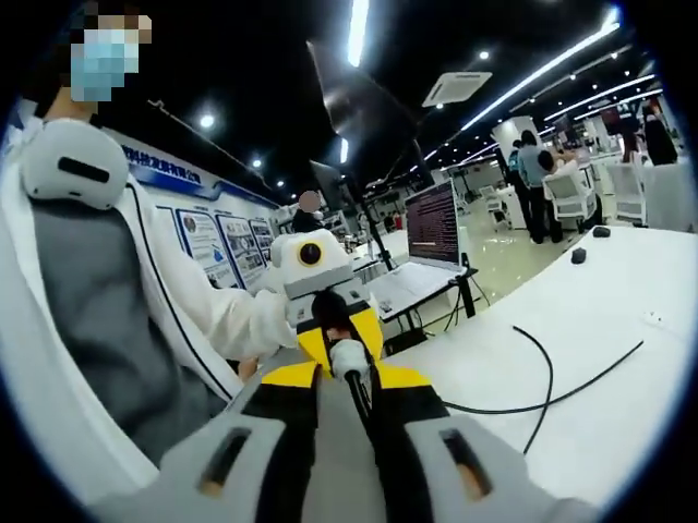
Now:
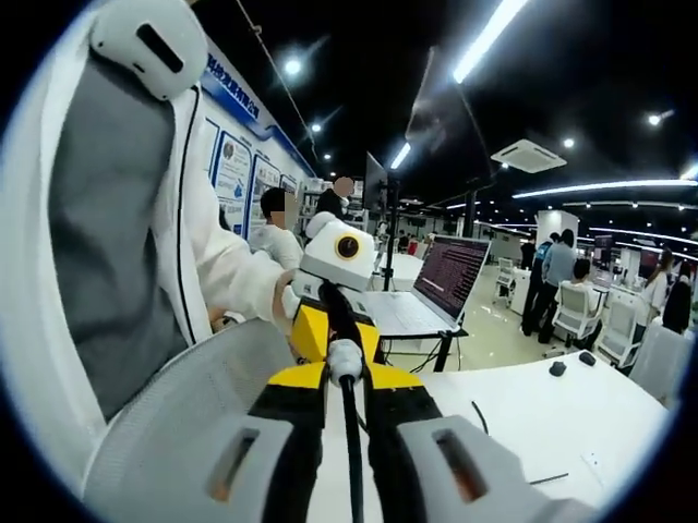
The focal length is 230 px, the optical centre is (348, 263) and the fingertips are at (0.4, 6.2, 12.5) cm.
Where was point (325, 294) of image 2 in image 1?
[316, 307]
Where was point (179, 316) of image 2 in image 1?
[208, 382]
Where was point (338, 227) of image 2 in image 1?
[295, 240]
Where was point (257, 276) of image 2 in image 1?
[268, 314]
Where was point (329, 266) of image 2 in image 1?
[307, 279]
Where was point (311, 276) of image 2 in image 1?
[301, 298]
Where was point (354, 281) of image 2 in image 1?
[336, 276]
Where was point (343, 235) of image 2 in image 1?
[301, 246]
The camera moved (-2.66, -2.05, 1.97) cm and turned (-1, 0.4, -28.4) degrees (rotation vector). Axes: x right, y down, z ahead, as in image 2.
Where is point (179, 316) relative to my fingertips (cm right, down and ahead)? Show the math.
In image 1: (208, 382)
Lens distortion: too large to triangulate
Depth ≈ 22.4 cm
Right of the camera ≈ -21.1 cm
Down from the camera ≈ 6.7 cm
From the fingertips = (right, down, depth) - fingertips = (-21.1, 6.7, 22.4) - (0.4, 6.2, 12.5) = (-21.5, 0.5, 9.9) cm
Between the fingers? no
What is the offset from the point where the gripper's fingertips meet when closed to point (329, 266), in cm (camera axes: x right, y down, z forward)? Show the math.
In image 1: (307, 279)
Lens distortion: too large to triangulate
Depth ≈ 24.5 cm
Right of the camera = (x - centre x) * depth / focal length = (329 - 348) * 24.5 / 230 = -2.0 cm
Down from the camera = (y - centre y) * depth / focal length = (266 - 263) * 24.5 / 230 = 0.3 cm
From the fingertips = (right, down, depth) - fingertips = (-2.0, 0.3, 24.5) - (0.4, 6.2, 12.5) = (-2.4, -5.9, 12.0) cm
Between the fingers? no
